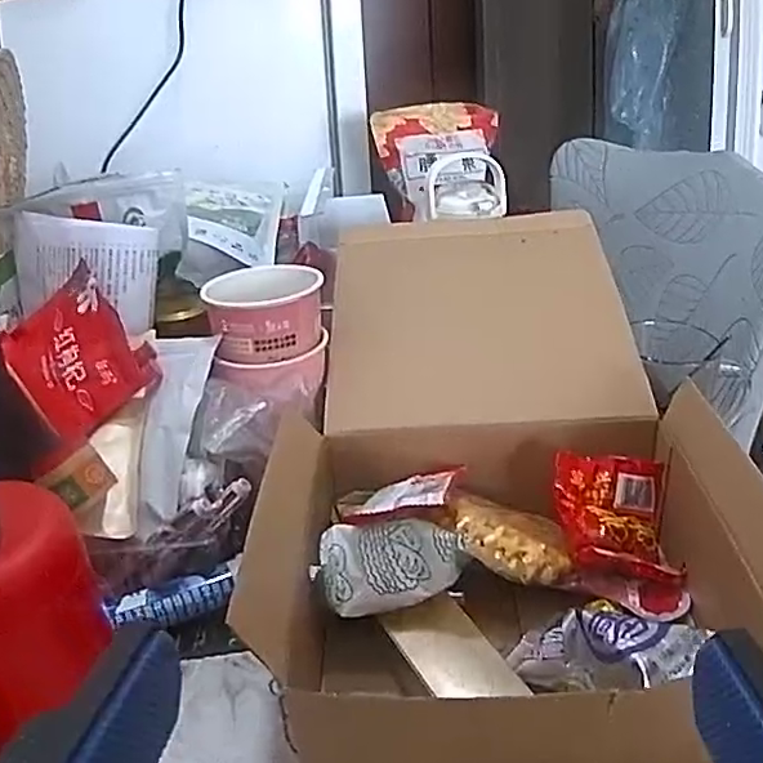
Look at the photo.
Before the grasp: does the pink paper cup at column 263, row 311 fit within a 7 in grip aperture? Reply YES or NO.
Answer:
YES.
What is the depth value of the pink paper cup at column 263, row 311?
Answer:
51.0 cm.
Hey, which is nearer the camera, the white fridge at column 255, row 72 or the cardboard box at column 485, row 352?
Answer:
The cardboard box.
